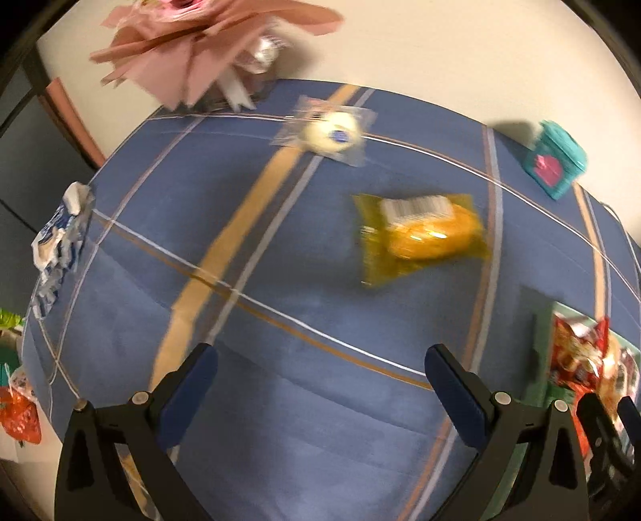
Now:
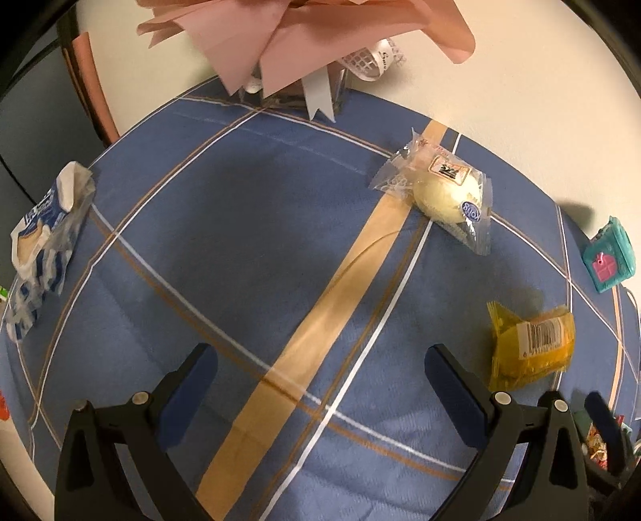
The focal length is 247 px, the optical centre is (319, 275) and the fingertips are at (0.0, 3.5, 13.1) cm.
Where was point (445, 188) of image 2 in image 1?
[317, 126]
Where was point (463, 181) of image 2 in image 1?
[330, 117]
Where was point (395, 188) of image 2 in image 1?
[287, 140]
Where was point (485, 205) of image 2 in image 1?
[360, 130]
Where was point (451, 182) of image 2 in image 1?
[319, 121]
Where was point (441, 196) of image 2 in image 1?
[316, 133]
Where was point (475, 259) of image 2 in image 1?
[357, 172]
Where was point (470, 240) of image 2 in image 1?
[348, 159]
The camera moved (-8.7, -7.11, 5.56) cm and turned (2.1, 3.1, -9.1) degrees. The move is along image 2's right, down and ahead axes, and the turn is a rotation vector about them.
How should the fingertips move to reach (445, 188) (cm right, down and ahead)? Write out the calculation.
In image 1: (317, 126)
Lens distortion: too large to triangulate
Depth ≈ 15.9 cm
Right of the camera ≈ 9.5 cm
Down from the camera ≈ -6.5 cm
From the fingertips = (right, down, depth) - fingertips = (9.5, -6.5, 15.9) - (0.0, 3.5, 13.1) = (9.5, -10.0, 2.8) cm
Between the fingers? no
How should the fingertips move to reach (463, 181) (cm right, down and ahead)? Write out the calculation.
In image 1: (330, 117)
Lens distortion: too large to triangulate
Depth ≈ 15.5 cm
Right of the camera ≈ 11.0 cm
Down from the camera ≈ -7.1 cm
From the fingertips = (right, down, depth) - fingertips = (11.0, -7.1, 15.5) - (0.0, 3.5, 13.1) = (11.0, -10.6, 2.4) cm
Between the fingers? no
